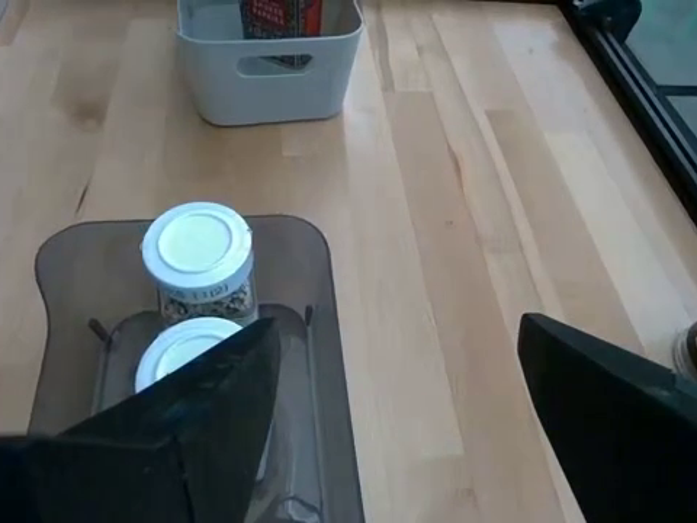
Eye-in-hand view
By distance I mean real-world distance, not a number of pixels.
(1) Report the point-to-point distance between pixel (x=553, y=183) and pixel (x=331, y=315).
Solution: 262 mm
(2) Report the point-to-point distance between pixel (x=578, y=263) and pixel (x=294, y=58).
Solution: 264 mm
(3) Report the point-to-point distance between pixel (x=241, y=164) and pixel (x=115, y=79).
Solution: 151 mm
(4) Need depth of pixel (x=553, y=183) from the camera.
Solution: 396 mm
(5) What's the z-distance of pixel (x=115, y=79) from the camera?
Solution: 409 mm
(6) Find the distance between pixel (x=241, y=164) and the camera.
Solution: 370 mm
(7) Which has the lower depth value, pixel (x=630, y=225) or pixel (x=331, y=315)?
Solution: pixel (x=331, y=315)
(8) Judge whether pixel (x=578, y=263) lies more than 800 mm away from the camera. Reply YES or NO.
Solution: NO
